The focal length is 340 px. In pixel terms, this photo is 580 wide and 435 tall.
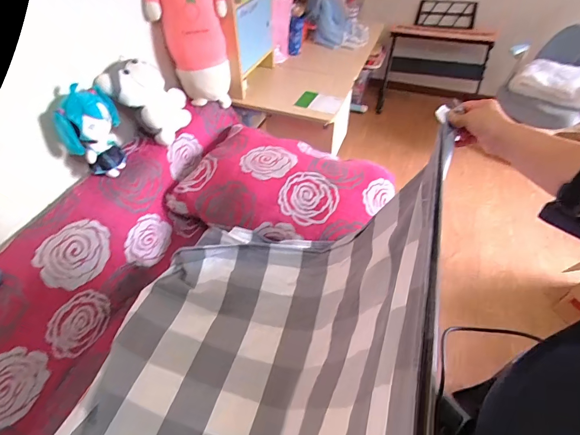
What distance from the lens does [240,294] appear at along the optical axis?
3.320ft

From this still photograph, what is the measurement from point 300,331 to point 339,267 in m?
0.200

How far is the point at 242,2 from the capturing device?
1.280 metres

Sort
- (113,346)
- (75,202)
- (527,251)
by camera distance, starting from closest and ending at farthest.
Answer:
(113,346), (75,202), (527,251)

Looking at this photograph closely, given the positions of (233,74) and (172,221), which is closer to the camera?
(172,221)

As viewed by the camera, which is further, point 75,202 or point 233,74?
point 233,74

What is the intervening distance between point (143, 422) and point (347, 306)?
1.743 feet

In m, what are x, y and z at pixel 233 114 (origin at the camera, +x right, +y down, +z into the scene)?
(-0.245, -0.451, 1.475)

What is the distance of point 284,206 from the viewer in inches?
42.30

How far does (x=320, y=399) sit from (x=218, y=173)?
2.561 ft

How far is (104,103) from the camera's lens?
3.148ft

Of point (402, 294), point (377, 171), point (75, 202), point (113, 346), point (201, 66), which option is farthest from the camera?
point (201, 66)

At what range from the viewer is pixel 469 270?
164.2 centimetres

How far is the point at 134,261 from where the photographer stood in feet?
3.509

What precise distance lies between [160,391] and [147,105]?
0.849 m

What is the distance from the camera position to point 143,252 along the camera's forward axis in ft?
3.584

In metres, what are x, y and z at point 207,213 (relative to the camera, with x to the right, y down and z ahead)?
(-0.272, -0.014, 1.118)

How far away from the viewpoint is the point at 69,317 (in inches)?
35.63

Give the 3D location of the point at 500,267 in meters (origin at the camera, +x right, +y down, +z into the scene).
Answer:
(1.023, 0.243, 1.642)

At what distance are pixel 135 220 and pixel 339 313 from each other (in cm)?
67.8

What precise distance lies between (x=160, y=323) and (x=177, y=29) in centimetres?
99.9

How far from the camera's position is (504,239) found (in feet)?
5.701
